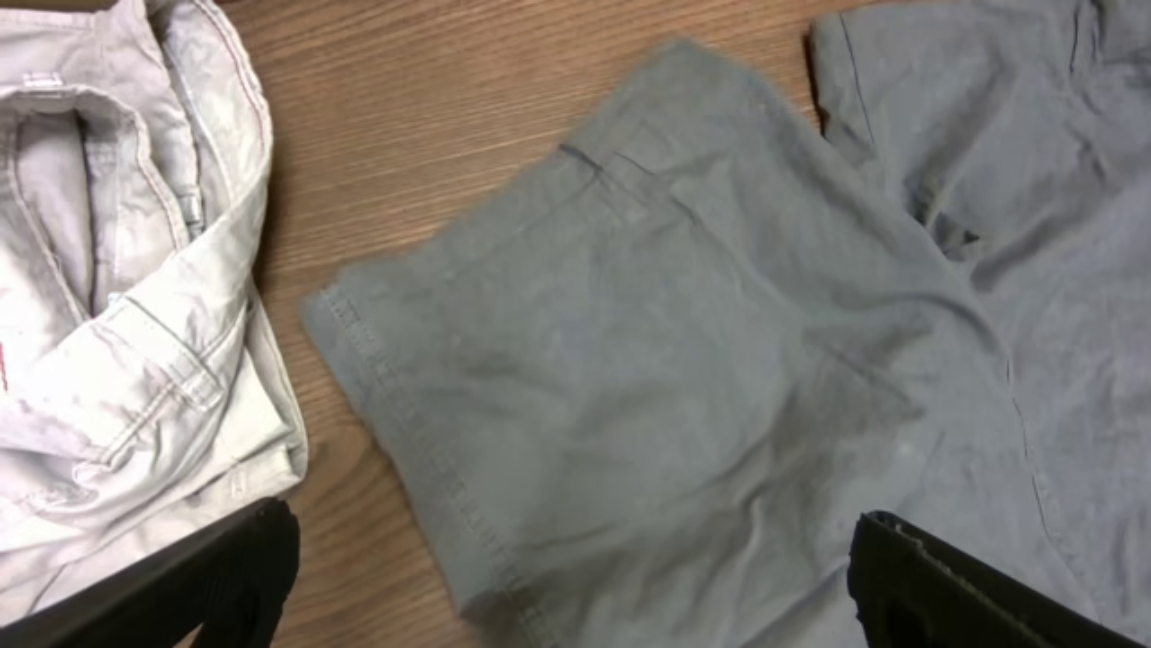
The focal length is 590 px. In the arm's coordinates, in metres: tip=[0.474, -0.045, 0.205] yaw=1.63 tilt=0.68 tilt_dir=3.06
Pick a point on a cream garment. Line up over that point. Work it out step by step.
Cream garment: at (153, 423)
Spot straight below the gripper: (526, 478)
Error right in the picture ~ -0.146 m
Error up in the picture ~ 0.022 m
Picture right, in the arm's axes = (cos(yaw), sin(yaw)) = (cos(1.63), sin(1.63)) = (-0.059, 0.998)
Picture up, in the arm's axes = (-sin(yaw), cos(yaw)) = (-0.998, -0.059)
Move = error right * picture right + error up * picture up = -0.146 * (-0.059, 0.998) + 0.022 * (-0.998, -0.059) = (-0.013, -0.147) m
Target = tip + move = (0.474, -0.045) + (-0.013, -0.147) = (0.461, -0.192) m
Length of the move = sqrt((-0.013)**2 + (-0.147)**2) = 0.148 m
Lined up to begin with (within 0.02 m)? 0.148 >= 0.02, so no
